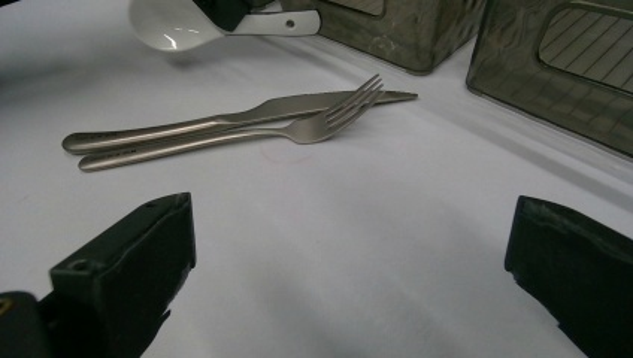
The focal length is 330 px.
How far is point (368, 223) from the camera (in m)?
0.154
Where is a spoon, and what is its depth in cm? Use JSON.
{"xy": [172, 26], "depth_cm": 23.4}
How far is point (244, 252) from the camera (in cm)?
15.2
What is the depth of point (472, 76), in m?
0.197
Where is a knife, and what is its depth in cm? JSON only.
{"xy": [279, 108], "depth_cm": 20.9}
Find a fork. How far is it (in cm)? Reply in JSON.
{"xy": [312, 130], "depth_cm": 19.3}
